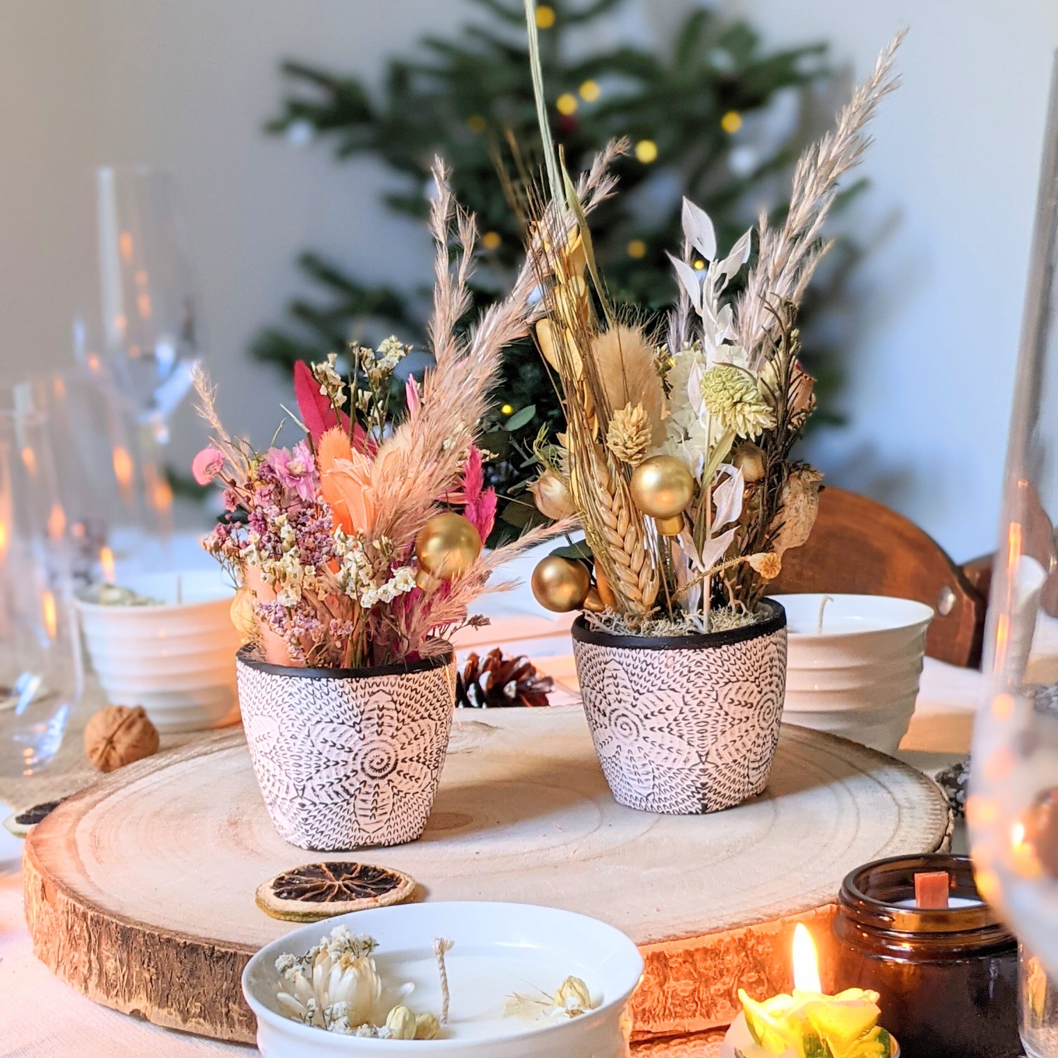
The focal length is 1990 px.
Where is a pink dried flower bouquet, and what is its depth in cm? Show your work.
Pixel: (370, 489)
Edges: (290, 662), (472, 218)
Span in pixels = sqrt((472 - 290)**2 + (662 - 218)**2) = 480 px
Real span ~ 16.7 cm
Distance from the camera = focal length * real span / span in pixels = 1990 * 16.7 / 480 = 69.2 cm
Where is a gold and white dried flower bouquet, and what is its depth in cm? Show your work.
Pixel: (685, 407)
Edges: (626, 630), (896, 37)
Span in pixels = sqrt((896 - 626)**2 + (630 - 37)**2) = 652 px
Real span ~ 23.8 cm
Distance from the camera = focal length * real span / span in pixels = 1990 * 23.8 / 652 = 72.6 cm
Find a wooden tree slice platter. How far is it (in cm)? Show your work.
Pixel: (482, 841)
Edges: (31, 886), (945, 835)
Span in pixels = sqrt((945 - 31)**2 + (886 - 835)**2) = 915 px
Real span ~ 32.2 cm
Distance from the camera = focal length * real span / span in pixels = 1990 * 32.2 / 915 = 70.0 cm
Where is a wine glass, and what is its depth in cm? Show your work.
Pixel: (147, 292)
Edges: (132, 167), (162, 442)
Span in pixels = sqrt((162 - 132)**2 + (442 - 167)**2) = 277 px
Real span ~ 19.3 cm
Distance from the camera = focal length * real span / span in pixels = 1990 * 19.3 / 277 = 138.7 cm
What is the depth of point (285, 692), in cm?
69.7
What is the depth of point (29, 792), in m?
0.85
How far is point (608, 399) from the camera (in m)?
0.72
